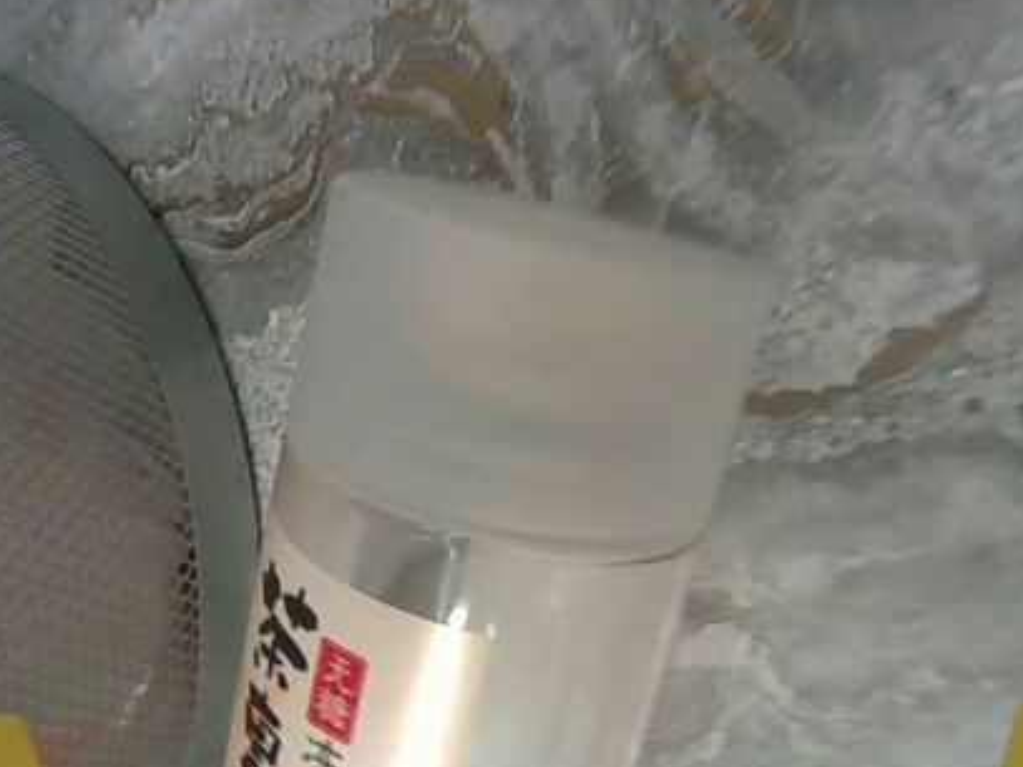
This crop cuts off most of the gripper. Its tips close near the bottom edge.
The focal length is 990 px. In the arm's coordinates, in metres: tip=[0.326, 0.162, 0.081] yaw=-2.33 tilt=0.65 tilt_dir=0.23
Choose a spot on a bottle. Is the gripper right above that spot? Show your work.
Bottle: pixel (519, 383)
Spot straight below the gripper: (754, 576)
Error right in the picture ≈ -0.009 m
Error up in the picture ≈ 0.034 m
Picture right, in the arm's axes = (cos(yaw), sin(yaw)) = (cos(-2.33), sin(-2.33)) = (-0.688, -0.725)
Picture up, in the arm's axes = (-sin(yaw), cos(yaw)) = (0.725, -0.688)
Move = error right × picture right + error up × picture up = -0.009 × (-0.688, -0.725) + 0.034 × (0.725, -0.688) = (0.031, -0.017) m
Target = tip + move = (0.326, 0.162) + (0.031, -0.017) = (0.357, 0.145) m
Distance to move = √(0.031² + (-0.017)²) = 0.035 m
Lined up (within 0.02 m)? 0.035 ≥ 0.02, so no
